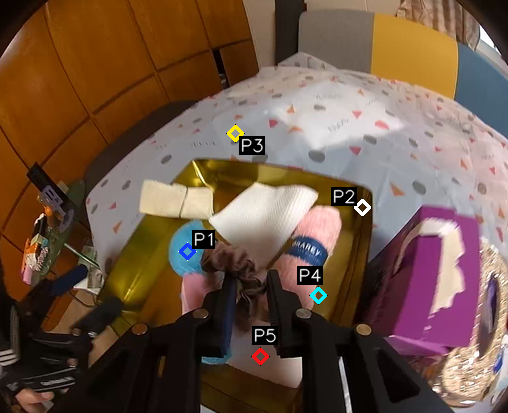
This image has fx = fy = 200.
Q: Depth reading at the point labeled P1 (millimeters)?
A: 193 millimeters
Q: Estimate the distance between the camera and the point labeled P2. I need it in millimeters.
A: 227 millimeters
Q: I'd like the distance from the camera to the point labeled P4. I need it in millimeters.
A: 196 millimeters
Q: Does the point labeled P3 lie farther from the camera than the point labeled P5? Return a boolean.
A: true
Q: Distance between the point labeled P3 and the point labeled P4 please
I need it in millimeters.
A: 370 millimeters
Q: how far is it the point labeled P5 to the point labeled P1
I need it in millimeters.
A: 128 millimeters
